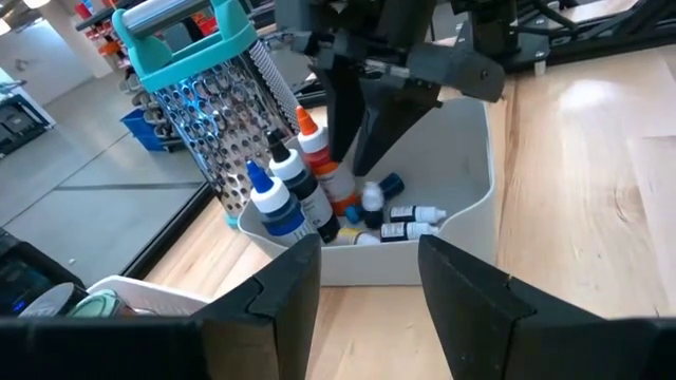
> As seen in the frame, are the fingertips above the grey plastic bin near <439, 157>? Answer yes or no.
no
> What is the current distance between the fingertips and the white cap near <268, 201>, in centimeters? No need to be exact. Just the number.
16
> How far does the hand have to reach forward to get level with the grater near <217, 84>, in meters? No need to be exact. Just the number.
0.24
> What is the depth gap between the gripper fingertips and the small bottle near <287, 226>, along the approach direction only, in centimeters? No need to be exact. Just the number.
15
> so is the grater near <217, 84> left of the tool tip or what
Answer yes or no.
yes
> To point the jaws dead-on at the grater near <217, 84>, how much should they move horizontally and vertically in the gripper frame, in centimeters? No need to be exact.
left by 13; up by 4
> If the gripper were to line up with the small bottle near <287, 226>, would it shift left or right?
left
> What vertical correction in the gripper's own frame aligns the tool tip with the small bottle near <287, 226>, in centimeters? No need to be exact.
down by 6
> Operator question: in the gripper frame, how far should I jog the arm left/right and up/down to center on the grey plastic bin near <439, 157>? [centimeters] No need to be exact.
right by 8; down by 2
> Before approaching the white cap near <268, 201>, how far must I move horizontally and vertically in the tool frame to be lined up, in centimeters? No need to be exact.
left by 7; down by 4
